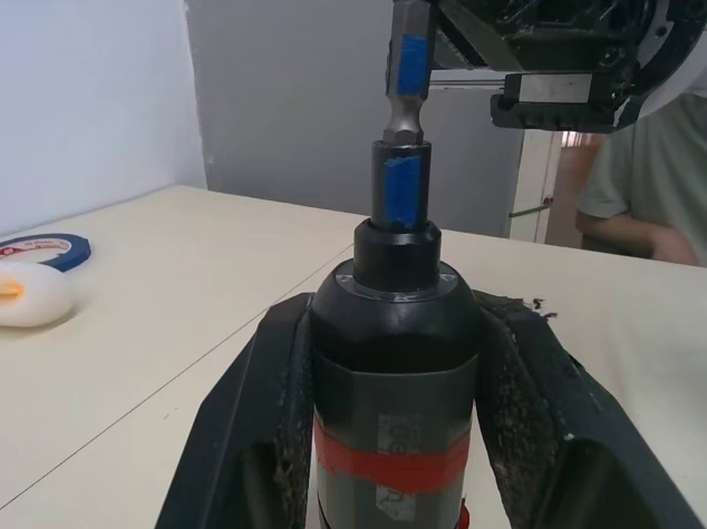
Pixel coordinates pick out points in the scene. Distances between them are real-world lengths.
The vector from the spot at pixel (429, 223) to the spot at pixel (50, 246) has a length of 21.5 in.
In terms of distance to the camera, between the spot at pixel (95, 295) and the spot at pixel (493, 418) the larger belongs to the spot at pixel (95, 295).
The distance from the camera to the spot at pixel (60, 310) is 13.4 in.
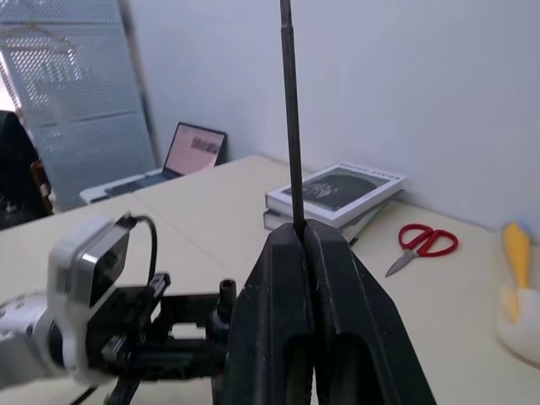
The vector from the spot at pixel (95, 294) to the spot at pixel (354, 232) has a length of 16.2 in.
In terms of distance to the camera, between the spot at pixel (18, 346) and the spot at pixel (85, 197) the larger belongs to the spot at pixel (85, 197).
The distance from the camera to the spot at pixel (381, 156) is 26.7 in.
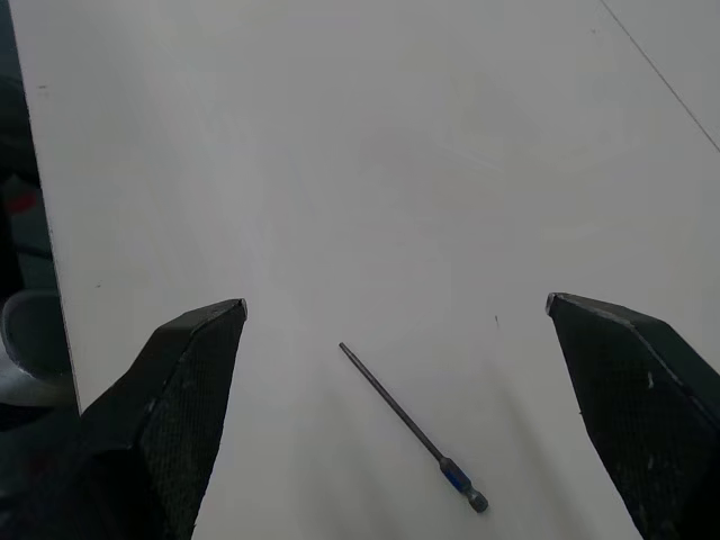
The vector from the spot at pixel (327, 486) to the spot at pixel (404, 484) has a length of 1.3 in.
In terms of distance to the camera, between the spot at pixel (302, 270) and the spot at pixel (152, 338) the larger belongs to the spot at pixel (302, 270).
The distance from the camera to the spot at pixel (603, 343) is 3.2 in.
